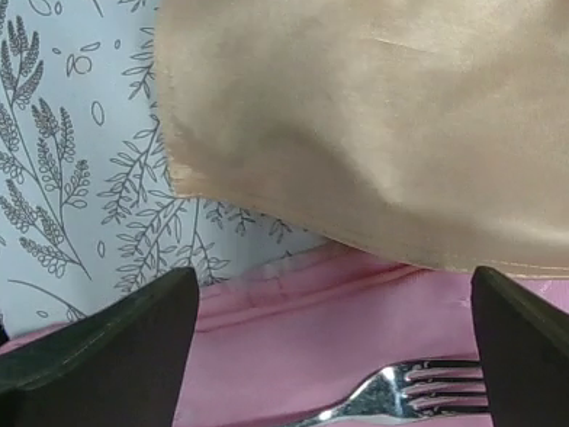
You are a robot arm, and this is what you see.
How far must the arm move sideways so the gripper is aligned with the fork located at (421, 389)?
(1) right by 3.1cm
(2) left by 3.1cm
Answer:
1
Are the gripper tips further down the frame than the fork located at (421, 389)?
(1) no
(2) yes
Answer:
1
